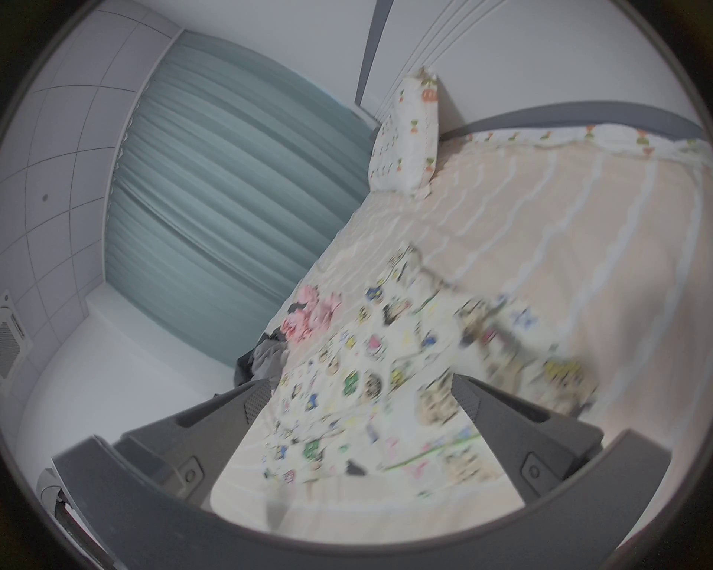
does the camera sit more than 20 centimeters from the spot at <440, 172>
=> Yes.
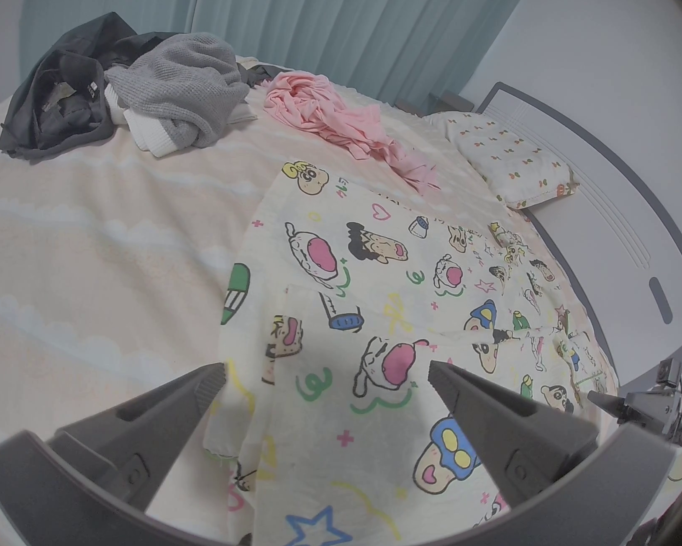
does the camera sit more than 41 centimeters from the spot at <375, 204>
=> No.
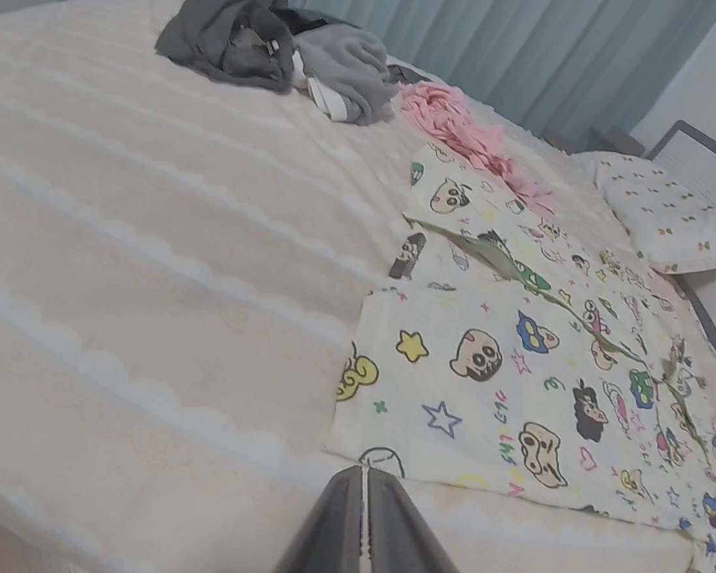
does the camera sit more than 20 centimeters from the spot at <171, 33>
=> Yes.
